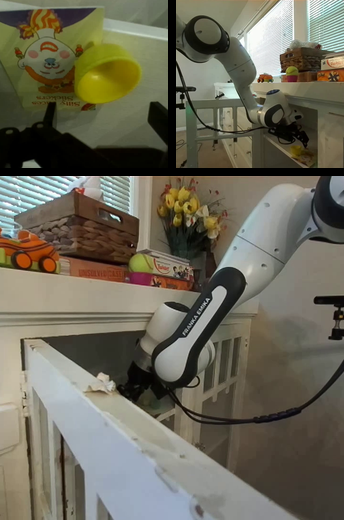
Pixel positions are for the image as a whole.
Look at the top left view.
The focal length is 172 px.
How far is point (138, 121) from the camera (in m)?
0.270
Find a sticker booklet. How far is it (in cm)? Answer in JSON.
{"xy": [46, 57], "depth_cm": 17.2}
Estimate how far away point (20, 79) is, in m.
0.201
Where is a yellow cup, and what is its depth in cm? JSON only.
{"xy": [108, 75], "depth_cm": 17.1}
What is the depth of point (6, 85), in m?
0.213
